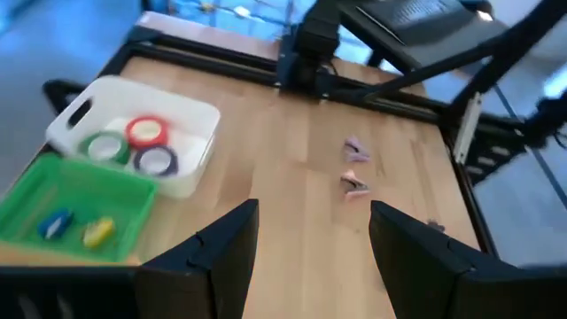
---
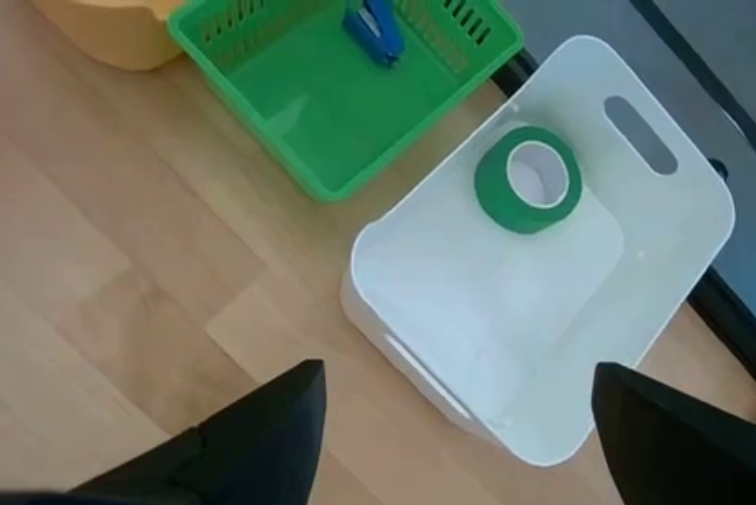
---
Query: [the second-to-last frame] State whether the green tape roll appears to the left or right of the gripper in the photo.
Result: left
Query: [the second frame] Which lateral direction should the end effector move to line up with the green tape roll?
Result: right
